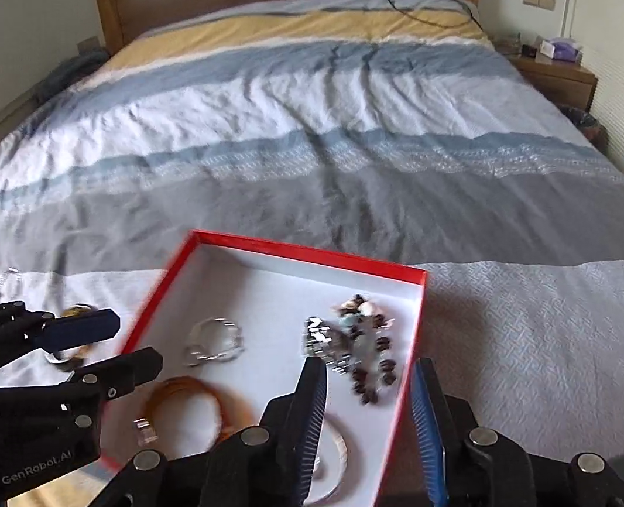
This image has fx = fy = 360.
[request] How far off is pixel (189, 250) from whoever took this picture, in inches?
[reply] Depth: 12.0in.
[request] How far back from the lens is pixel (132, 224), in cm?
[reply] I'd say 40.3cm.
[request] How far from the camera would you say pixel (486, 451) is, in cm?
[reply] It's 6.3cm away.
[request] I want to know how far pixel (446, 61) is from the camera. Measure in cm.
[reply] Estimated at 76.5cm.
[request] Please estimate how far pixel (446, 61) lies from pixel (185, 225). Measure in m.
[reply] 0.749m or so.
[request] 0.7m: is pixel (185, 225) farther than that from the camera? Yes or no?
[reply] No
